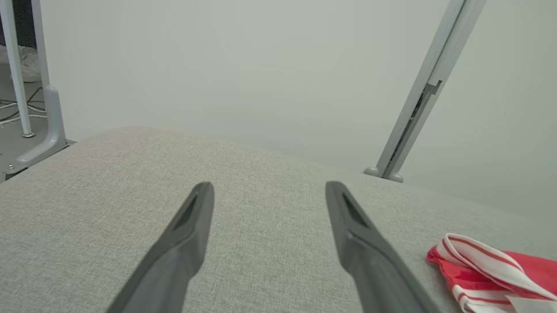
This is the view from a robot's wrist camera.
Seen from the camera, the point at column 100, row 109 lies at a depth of 78.9 cm.
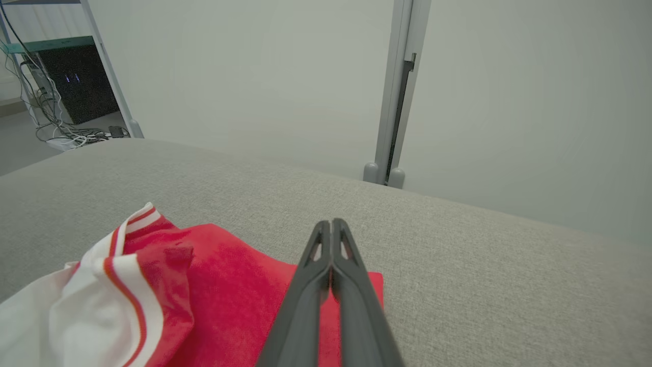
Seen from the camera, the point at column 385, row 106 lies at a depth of 57.9 cm.
